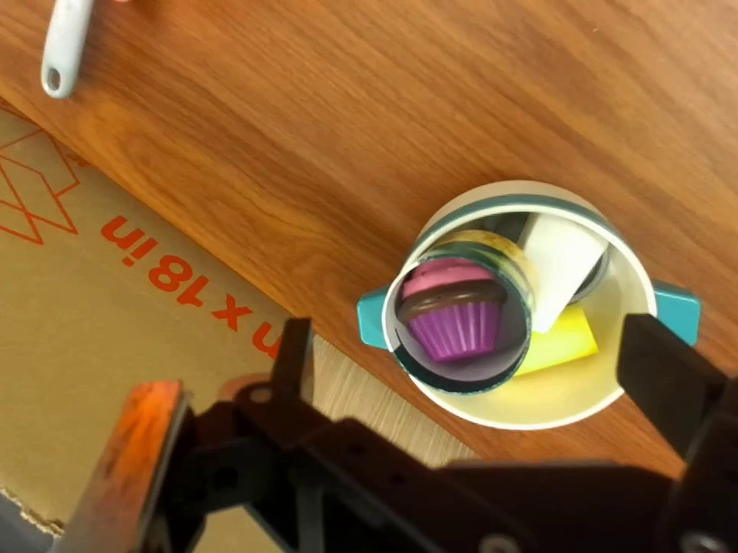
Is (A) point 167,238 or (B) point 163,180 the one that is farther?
(A) point 167,238

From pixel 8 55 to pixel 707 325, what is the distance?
17.61 inches

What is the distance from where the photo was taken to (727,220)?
297 mm

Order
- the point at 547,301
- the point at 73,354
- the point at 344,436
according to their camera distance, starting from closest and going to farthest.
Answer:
the point at 344,436, the point at 547,301, the point at 73,354

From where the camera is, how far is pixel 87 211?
371 millimetres

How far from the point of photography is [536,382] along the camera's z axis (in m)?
0.326

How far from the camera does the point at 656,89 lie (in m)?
0.279

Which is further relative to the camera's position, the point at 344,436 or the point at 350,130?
the point at 350,130

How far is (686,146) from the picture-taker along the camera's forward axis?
28.6 centimetres

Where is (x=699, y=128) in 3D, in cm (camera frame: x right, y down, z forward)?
(16.5, -7.4, 28.2)

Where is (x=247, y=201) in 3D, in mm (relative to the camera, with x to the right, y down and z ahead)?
(-76, -47, 353)

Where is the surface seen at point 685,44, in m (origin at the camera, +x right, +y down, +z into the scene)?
(0.151, -0.111, 0.269)

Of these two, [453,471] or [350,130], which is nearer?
[453,471]

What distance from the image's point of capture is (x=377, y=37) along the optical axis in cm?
29.8

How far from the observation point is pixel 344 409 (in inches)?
15.27

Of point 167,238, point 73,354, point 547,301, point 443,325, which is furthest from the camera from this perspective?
point 167,238

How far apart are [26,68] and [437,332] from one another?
0.301 meters

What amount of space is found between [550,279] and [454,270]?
2.13 inches

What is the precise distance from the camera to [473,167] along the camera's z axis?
314 mm

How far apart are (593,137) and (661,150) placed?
34 millimetres

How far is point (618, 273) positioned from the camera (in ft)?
1.014

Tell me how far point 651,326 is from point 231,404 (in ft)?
0.352

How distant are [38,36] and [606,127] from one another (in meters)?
0.331
